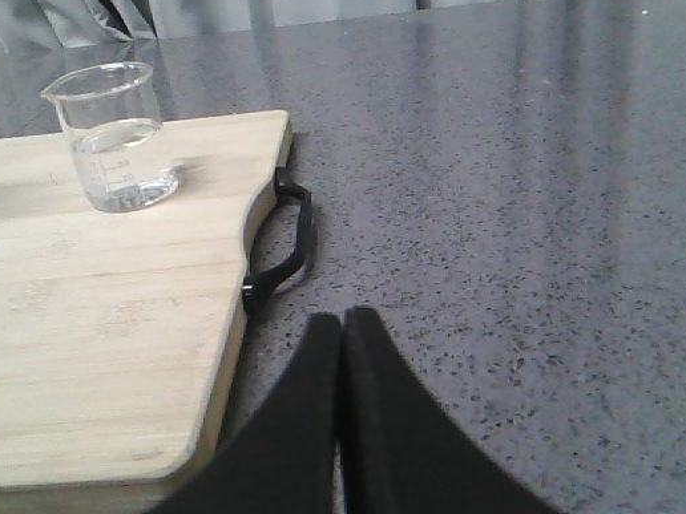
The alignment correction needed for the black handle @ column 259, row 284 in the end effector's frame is 3.4 centimetres to the left and 5.9 centimetres down.
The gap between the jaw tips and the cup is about 22.4 centimetres.
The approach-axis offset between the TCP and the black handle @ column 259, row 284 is 13.0 centimetres.
